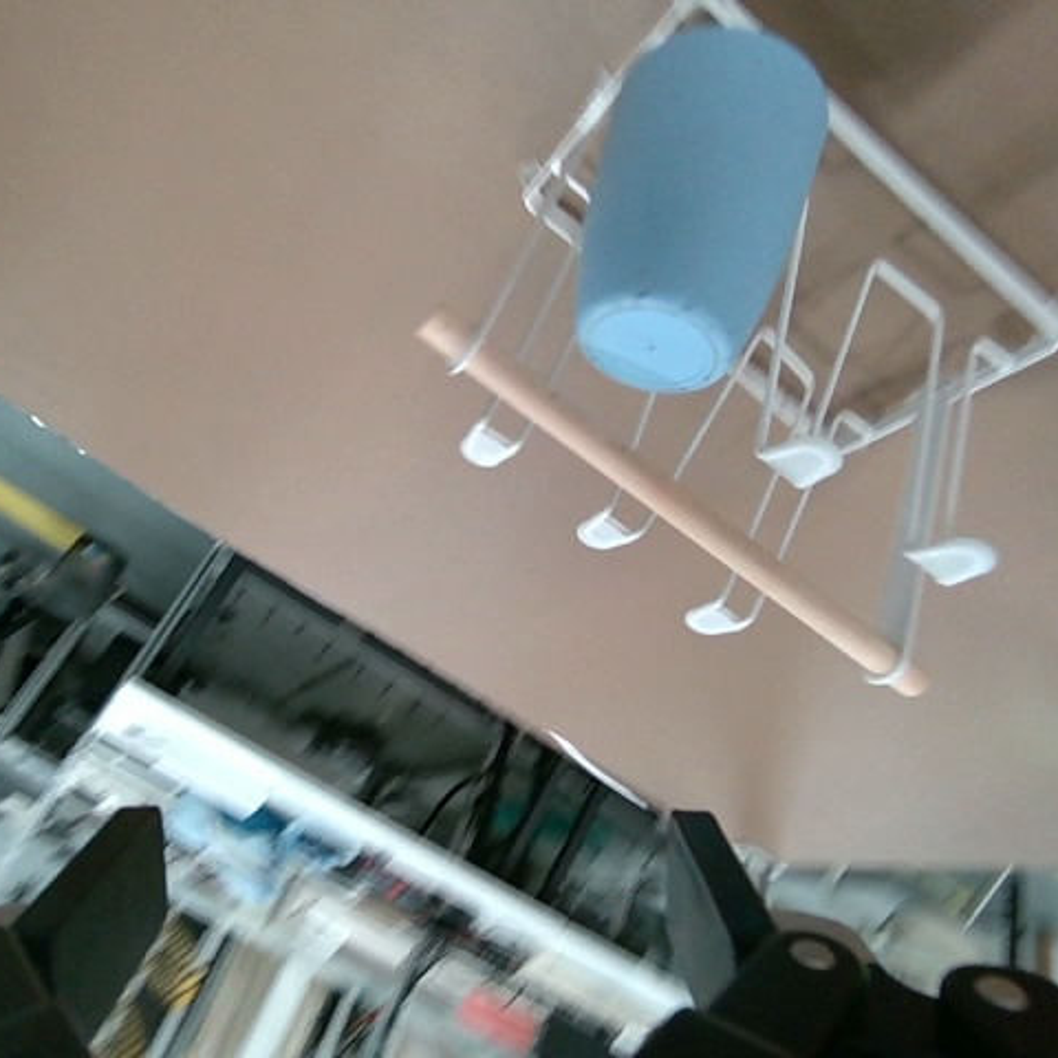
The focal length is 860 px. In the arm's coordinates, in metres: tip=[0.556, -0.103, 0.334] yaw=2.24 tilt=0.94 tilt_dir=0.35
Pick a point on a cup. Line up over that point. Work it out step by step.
Cup: pixel (695, 210)
Where the gripper would land: (664, 295)
Gap right in the image ≈ -0.001 m
Gap up in the image ≈ 0.011 m
Image right, in the arm's axes = (cos(yaw), sin(yaw)) = (cos(2.24), sin(2.24)) = (-0.620, 0.784)
Image up, in the arm's axes = (-sin(yaw), cos(yaw)) = (-0.784, -0.620)
Move = gap right * image right + gap up * image up = -0.001 * (-0.620, 0.784) + 0.011 * (-0.784, -0.620) = (-0.008, -0.008) m
New position = tip + move = (0.556, -0.103) + (-0.008, -0.008) = (0.548, -0.111) m
Distance to move = sqrt((-0.008)^2 + (-0.008)^2) = 0.011 m
Lined up before moving (within 0.02 m)? 0.011 < 0.02, so yes
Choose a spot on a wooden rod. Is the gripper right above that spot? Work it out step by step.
Wooden rod: pixel (726, 545)
Where the gripper would land: (664, 295)
Gap right in the image ≈ 0.044 m
Gap up in the image ≈ -0.099 m
Image right, in the arm's axes = (cos(yaw), sin(yaw)) = (cos(2.24), sin(2.24)) = (-0.620, 0.784)
Image up, in the arm's axes = (-sin(yaw), cos(yaw)) = (-0.784, -0.620)
Move = gap right * image right + gap up * image up = 0.044 * (-0.620, 0.784) + (-0.099) * (-0.784, -0.620) = (0.050, 0.096) m
New position = tip + move = (0.556, -0.103) + (0.050, 0.096) = (0.606, -0.007) m
Distance to move = sqrt(0.050^2 + 0.096^2) = 0.108 m
Lined up (within 0.02 m)? 0.108 >= 0.02, so no
